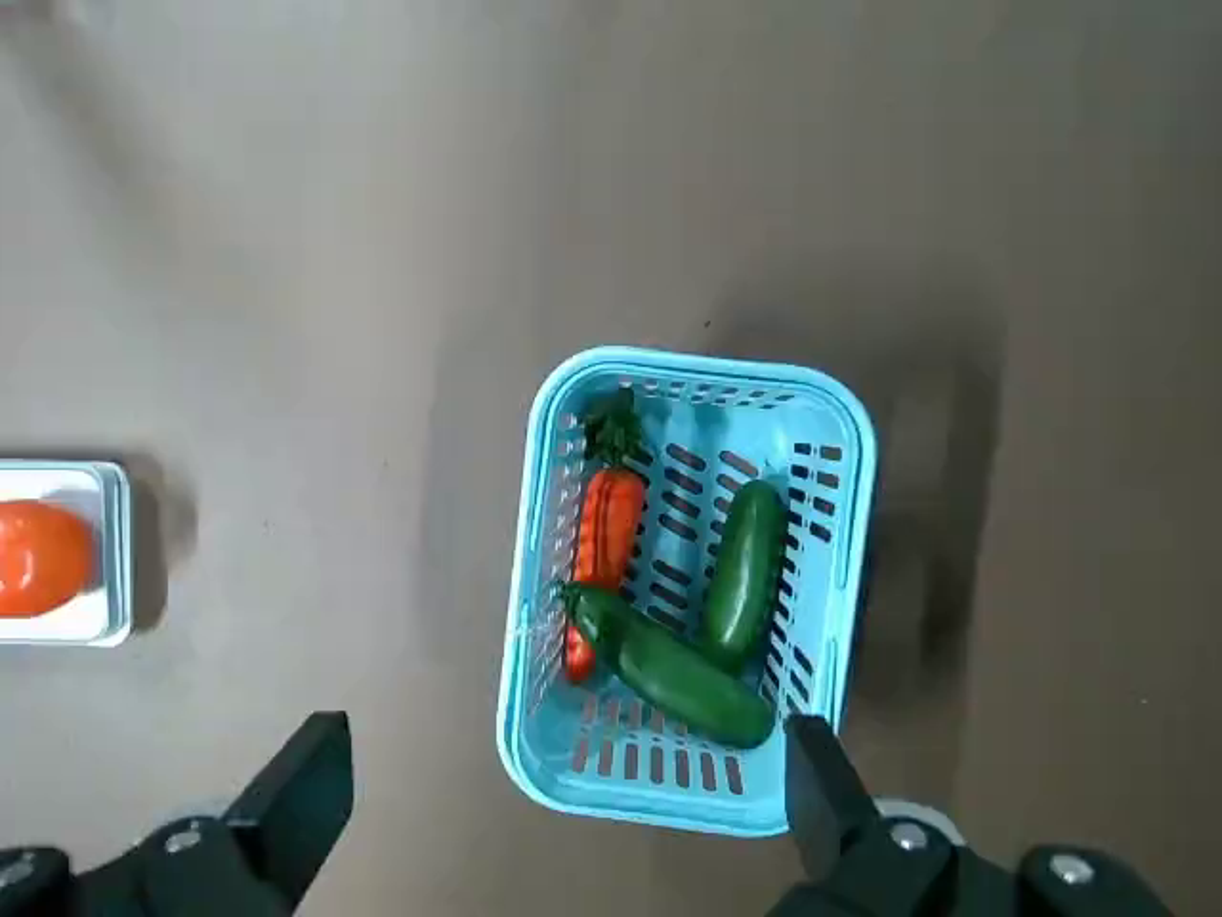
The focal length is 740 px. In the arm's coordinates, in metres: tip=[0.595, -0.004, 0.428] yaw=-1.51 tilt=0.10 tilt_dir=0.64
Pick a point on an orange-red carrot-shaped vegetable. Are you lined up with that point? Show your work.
Orange-red carrot-shaped vegetable: pixel (608, 528)
Going straight down, the gripper lands at: (632, 518)
Gap right in the image ≈ -0.018 m
Gap up in the image ≈ -0.006 m
Image right, in the arm's axes = (cos(yaw), sin(yaw)) = (cos(-1.51), sin(-1.51)) = (0.061, -0.998)
Image up, in the arm's axes = (-sin(yaw), cos(yaw)) = (0.998, 0.061)
Move = gap right * image right + gap up * image up = -0.018 * (0.061, -0.998) + (-0.006) * (0.998, 0.061) = (-0.007, 0.018) m
Target = tip + move = (0.595, -0.004) + (-0.007, 0.018) = (0.588, 0.014) m
Distance to move = sqrt((-0.007)^2 + 0.018^2) = 0.019 m
Lined up (within 0.02 m)? 0.019 < 0.02, so yes
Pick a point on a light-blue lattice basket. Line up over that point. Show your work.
Light-blue lattice basket: pixel (543, 633)
Going straight down, the gripper lands at: (632, 518)
Gap right in the image ≈ -0.058 m
Gap up in the image ≈ -0.069 m
Image right, in the arm's axes = (cos(yaw), sin(yaw)) = (cos(-1.51), sin(-1.51)) = (0.061, -0.998)
Image up, in the arm's axes = (-sin(yaw), cos(yaw)) = (0.998, 0.061)
Move = gap right * image right + gap up * image up = -0.058 * (0.061, -0.998) + (-0.069) * (0.998, 0.061) = (-0.072, 0.054) m
Target = tip + move = (0.595, -0.004) + (-0.072, 0.054) = (0.523, 0.050) m
Distance to move = sqrt((-0.072)^2 + 0.054^2) = 0.090 m
Lined up to begin with (within 0.02 m)? 0.090 >= 0.02, so no
